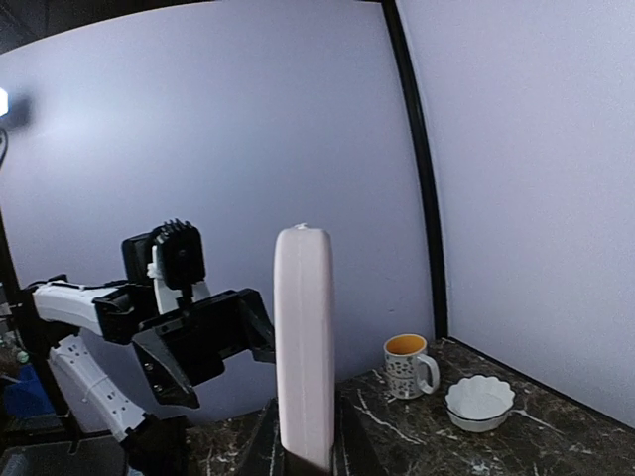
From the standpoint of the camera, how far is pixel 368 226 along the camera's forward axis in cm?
80.9

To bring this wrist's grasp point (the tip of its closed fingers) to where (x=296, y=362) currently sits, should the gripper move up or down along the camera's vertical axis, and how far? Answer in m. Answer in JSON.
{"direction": "up", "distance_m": 0.027}

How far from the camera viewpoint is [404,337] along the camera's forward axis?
0.693 meters

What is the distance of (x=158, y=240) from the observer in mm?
244

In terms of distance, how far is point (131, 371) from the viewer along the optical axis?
0.648 meters

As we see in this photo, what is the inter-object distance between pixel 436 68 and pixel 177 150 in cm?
61.8

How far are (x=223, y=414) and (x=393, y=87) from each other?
35.89 inches

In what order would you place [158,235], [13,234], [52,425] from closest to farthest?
[158,235] → [13,234] → [52,425]

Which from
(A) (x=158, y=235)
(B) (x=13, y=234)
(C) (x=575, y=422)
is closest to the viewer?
(A) (x=158, y=235)

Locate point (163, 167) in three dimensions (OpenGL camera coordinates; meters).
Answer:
(-0.293, 0.145, -0.635)

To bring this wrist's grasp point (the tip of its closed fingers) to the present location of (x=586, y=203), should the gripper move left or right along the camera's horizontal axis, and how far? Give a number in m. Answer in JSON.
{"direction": "right", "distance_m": 0.470}

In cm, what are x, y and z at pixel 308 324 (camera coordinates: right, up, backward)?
(0.0, -1.7, -6.6)

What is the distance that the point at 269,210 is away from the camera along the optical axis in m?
0.723

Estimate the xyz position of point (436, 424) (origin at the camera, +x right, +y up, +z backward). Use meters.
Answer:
(0.242, -0.352, -0.546)

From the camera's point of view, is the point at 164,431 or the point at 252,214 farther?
the point at 252,214

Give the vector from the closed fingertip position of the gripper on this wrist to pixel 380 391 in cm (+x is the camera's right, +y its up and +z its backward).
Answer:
(16.1, -28.8, -60.1)

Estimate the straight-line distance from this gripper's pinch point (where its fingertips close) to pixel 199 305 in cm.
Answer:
21.1

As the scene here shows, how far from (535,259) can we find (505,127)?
10.57 inches

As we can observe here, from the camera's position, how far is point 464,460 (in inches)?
17.33

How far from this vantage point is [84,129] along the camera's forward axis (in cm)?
56.8

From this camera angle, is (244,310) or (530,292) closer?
(244,310)

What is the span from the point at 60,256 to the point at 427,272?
0.898 m

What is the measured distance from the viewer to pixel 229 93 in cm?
66.4

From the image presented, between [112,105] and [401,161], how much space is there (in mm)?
685

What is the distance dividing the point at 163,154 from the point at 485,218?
2.305 ft

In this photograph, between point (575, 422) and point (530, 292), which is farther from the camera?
point (530, 292)

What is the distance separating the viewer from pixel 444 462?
1.477 ft
